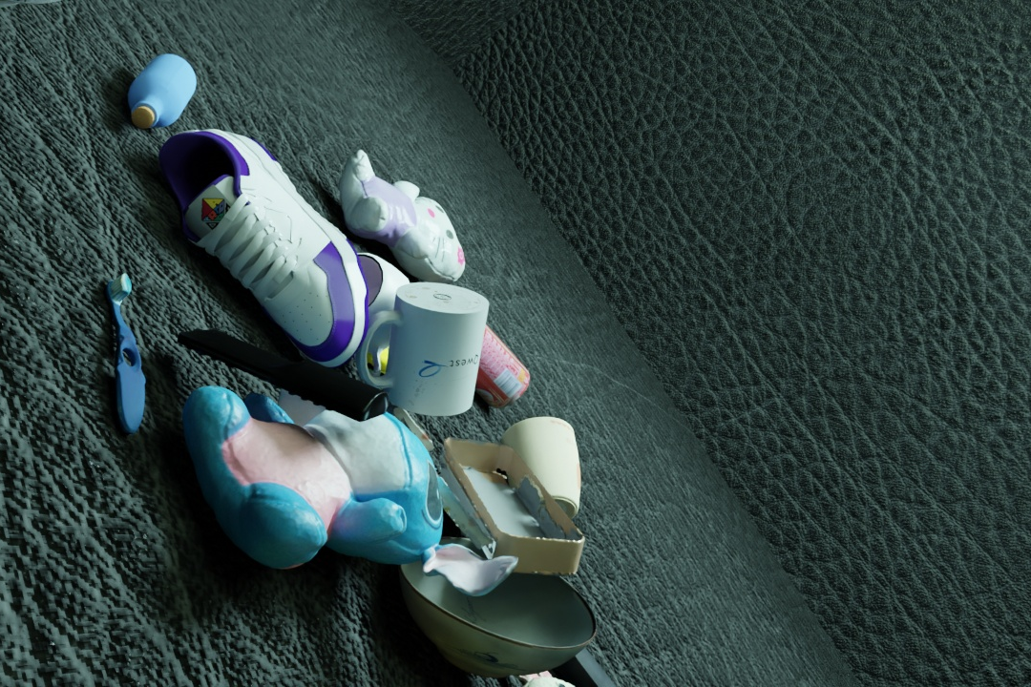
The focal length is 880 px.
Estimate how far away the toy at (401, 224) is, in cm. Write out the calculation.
Edge pixels: (340, 177), (465, 267)
Actual size ≈ 20.0 cm
Size in the image = √((465 - 340)² + (267 - 177)²) = 154 px
Distance = focal length × actual size / size in the image = 880 × 20.0 / 154 = 114.3 cm
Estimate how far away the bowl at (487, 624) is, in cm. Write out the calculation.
Edge pixels: (405, 603), (596, 623)
Actual size ≈ 14.2 cm
Size in the image = √((596 - 405)² + (623 - 603)²) = 192 px
Distance = focal length × actual size / size in the image = 880 × 14.2 / 192 = 65.1 cm
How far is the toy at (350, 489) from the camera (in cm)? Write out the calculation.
Edge pixels: (212, 510), (515, 558)
Actual size ≈ 19.7 cm
Size in the image = √((515 - 212)² + (558 - 510)²) = 307 px
Distance = focal length × actual size / size in the image = 880 × 19.7 / 307 = 56.5 cm
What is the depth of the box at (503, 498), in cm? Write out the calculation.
Edge pixels: (455, 438), (557, 575)
Actual size ≈ 14.6 cm
Size in the image = √((557 - 455)² + (575 - 438)²) = 171 px
Distance = focal length × actual size / size in the image = 880 × 14.6 / 171 = 75.1 cm
